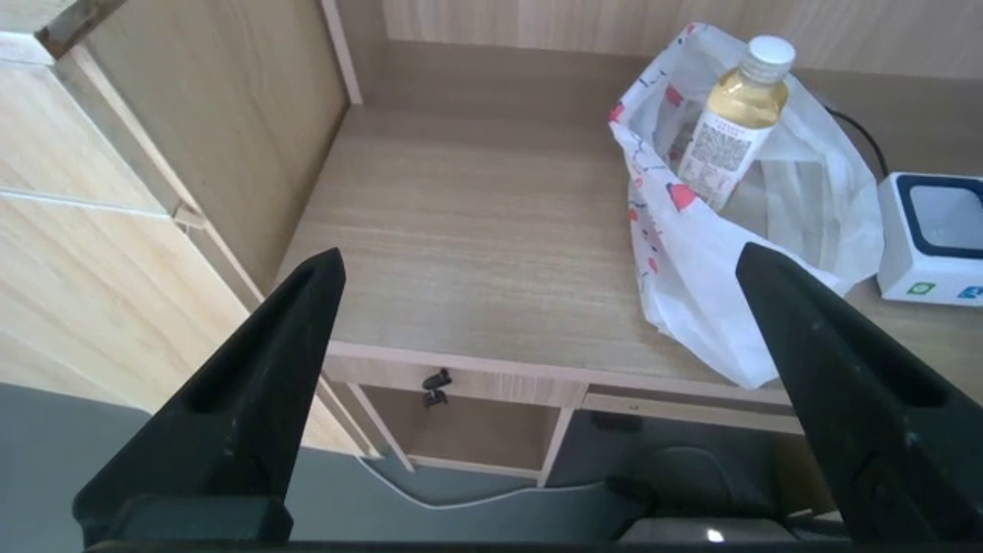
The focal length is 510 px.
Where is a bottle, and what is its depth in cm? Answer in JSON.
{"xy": [748, 94], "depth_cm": 40.5}
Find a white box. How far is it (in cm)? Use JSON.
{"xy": [930, 274], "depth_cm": 43.0}
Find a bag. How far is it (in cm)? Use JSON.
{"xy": [800, 209], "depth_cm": 49.7}
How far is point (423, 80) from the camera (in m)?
0.63
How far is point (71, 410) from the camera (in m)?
1.14
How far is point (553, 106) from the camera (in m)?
0.60
